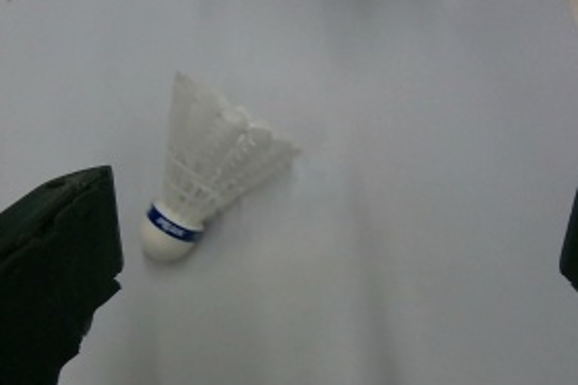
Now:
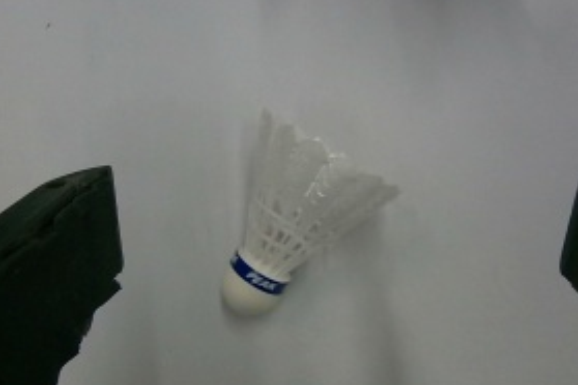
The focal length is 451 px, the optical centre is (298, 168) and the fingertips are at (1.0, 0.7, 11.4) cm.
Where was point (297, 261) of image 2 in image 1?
[207, 212]
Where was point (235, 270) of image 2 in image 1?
[150, 217]
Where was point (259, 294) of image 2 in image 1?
[171, 240]
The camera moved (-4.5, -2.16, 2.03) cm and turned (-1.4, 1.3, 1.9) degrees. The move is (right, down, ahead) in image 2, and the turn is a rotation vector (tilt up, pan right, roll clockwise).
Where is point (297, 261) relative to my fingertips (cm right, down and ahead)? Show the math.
Same point in image 1: (207, 212)
Lens distortion: small
Corrected for the turn = (207, 212) rotated by (1.4, -1.3, -1.9) degrees = (198, 204)
Disparity in x = 198 - 297 = -99 px
Pixels from centre = 198 - 298 = -100 px
Depth = (focal length * move right - pixels from centre * move ahead) / disparity = (451 * (-4.5) - (-100) * 2.03) / (-99) = (-2029.5 - (-203)) / (-99) = -1826.5 / (-99) = 18.4 cm
Right of the camera = (x - centre x) * depth / focal length = (297 - 298) * 18.4 / 451 = 0.0 cm
Down from the camera = (y - centre y) * depth / focal length = (261 - 168) * 18.4 / 451 = 3.8 cm
Offset = (right, down, depth) - fingertips = (0.0, 3.8, 18.4) - (1.0, 0.7, 11.4) = (-1.0, 3.1, 7.0) cm
Would the fingertips close on that exact spot? no
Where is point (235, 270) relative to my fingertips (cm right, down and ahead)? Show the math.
Same point in image 1: (150, 217)
Lens distortion: small
Corrected for the turn = (150, 217) rotated by (1.4, -1.3, -1.9) degrees = (141, 211)
Disparity in x = 141 - 235 = -94 px
Pixels from centre = 141 - 298 = -157 px
Depth = (focal length * move right - pixels from centre * move ahead) / disparity = (451 * (-4.5) - (-157) * 2.03) / (-94) = (-2029.5 - (-318.71)) / (-94) = -1710.79 / (-94) = 18.2 cm
Right of the camera = (x - centre x) * depth / focal length = (235 - 298) * 18.2 / 451 = -2.5 cm
Down from the camera = (y - centre y) * depth / focal length = (270 - 168) * 18.2 / 451 = 4.1 cm
Offset = (right, down, depth) - fingertips = (-2.5, 4.1, 18.2) - (1.0, 0.7, 11.4) = (-3.5, 3.4, 6.8) cm
Would the fingertips close on that exact spot? no
